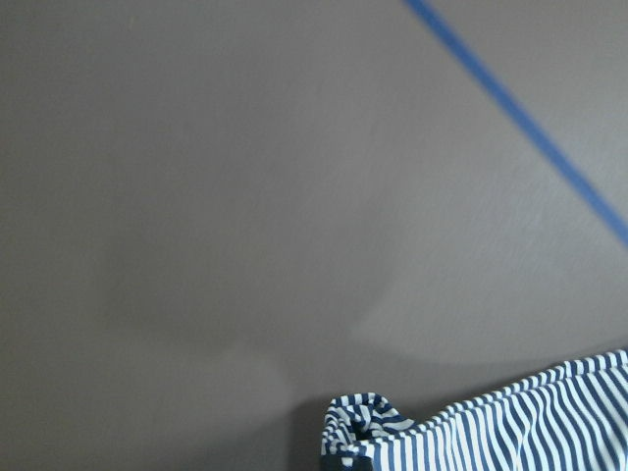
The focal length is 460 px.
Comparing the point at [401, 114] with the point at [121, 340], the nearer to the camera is the point at [121, 340].
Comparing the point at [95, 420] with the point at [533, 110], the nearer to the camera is the point at [95, 420].
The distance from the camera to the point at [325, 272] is 22.0 centimeters.
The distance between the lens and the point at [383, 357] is 22.4 centimeters.
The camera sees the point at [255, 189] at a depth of 21.7 centimeters.
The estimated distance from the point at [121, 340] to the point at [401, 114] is 17.4 centimeters.
